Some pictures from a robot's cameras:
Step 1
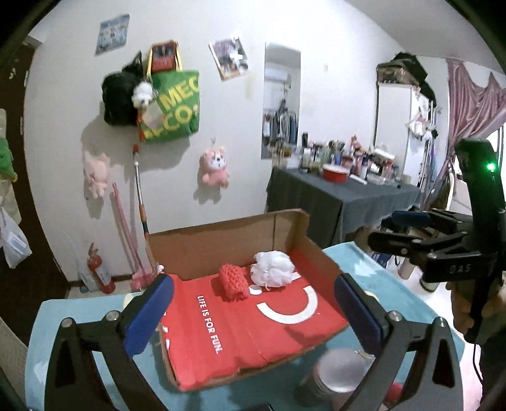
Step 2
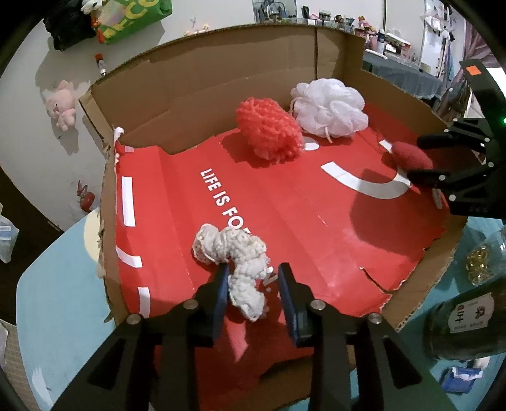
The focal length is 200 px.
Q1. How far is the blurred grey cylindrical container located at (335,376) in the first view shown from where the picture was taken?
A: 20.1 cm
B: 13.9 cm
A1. B

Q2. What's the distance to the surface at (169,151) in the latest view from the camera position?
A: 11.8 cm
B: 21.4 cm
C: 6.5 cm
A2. B

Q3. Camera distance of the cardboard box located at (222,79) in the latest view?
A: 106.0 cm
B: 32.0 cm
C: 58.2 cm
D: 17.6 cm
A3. D

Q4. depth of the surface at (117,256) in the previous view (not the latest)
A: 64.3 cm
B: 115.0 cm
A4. B

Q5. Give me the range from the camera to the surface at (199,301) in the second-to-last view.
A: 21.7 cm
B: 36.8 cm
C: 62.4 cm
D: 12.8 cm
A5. B

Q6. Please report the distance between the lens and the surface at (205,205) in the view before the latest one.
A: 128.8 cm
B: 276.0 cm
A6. A

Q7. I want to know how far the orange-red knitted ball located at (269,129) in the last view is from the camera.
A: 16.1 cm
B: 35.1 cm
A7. A

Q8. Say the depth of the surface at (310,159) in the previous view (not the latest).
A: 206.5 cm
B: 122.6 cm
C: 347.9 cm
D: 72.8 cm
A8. B

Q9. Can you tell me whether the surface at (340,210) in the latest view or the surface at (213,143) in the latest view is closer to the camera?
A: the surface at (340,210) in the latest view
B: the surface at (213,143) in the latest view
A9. A

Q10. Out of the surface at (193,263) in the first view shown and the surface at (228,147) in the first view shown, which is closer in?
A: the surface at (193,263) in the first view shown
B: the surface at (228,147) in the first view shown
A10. A

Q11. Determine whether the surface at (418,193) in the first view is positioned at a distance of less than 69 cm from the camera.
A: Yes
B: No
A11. B

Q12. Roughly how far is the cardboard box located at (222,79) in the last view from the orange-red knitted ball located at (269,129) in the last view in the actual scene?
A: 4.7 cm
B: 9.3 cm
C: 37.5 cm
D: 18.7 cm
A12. B

